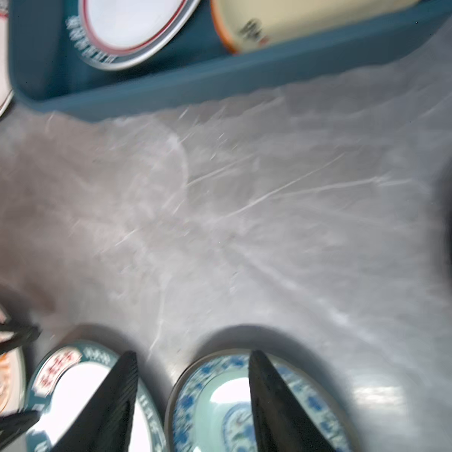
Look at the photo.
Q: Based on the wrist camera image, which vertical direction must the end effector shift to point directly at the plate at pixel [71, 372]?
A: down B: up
A
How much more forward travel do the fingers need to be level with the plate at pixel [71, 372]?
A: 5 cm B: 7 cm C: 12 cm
C
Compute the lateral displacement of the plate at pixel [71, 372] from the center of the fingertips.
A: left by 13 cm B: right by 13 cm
A
